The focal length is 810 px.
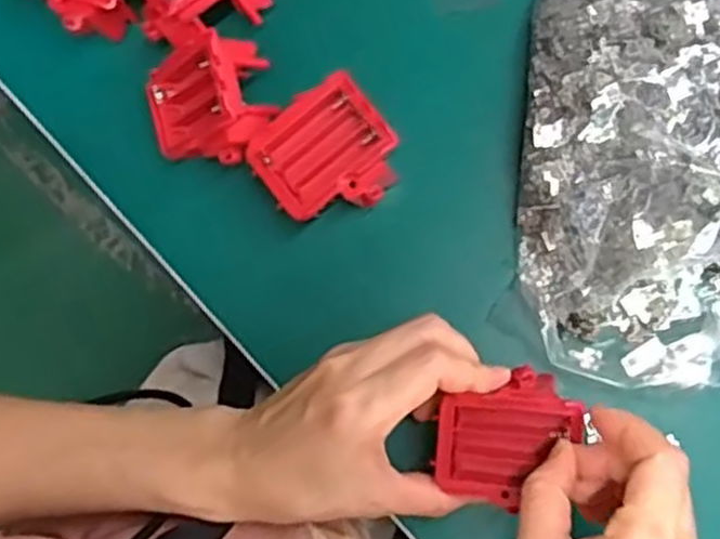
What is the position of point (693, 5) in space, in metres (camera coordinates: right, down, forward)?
(0.167, -0.132, 0.380)

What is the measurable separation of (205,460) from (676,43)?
29.8cm

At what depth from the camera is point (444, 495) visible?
37.9 centimetres

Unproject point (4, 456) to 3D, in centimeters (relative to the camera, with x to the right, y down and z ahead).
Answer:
(-15.8, 8.4, 40.8)

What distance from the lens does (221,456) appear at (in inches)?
15.19

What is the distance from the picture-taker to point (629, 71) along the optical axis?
383 millimetres

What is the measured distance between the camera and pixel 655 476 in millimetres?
293

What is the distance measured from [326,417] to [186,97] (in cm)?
18.9

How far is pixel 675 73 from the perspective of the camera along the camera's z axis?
0.378 metres

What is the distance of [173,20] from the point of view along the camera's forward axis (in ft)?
1.395

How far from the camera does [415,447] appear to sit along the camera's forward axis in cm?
40.8

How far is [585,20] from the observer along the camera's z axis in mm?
400

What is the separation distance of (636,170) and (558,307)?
0.080 m

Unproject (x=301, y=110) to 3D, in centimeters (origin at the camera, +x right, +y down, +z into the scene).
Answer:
(-2.7, -8.0, 41.3)

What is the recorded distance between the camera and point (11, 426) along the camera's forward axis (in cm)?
41.4
